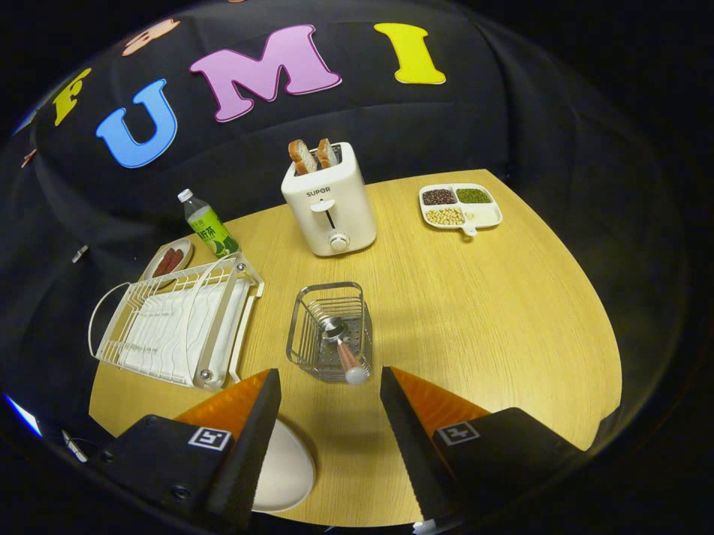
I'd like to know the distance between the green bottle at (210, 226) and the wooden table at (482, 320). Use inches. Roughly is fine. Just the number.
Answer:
20
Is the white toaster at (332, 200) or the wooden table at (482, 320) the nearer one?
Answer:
wooden table
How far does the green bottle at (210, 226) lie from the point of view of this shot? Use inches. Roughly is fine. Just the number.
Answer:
17
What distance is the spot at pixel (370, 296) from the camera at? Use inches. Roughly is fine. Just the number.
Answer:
14
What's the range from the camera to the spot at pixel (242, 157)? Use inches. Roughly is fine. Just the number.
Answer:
22
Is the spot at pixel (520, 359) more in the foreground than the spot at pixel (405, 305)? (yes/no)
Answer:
Yes
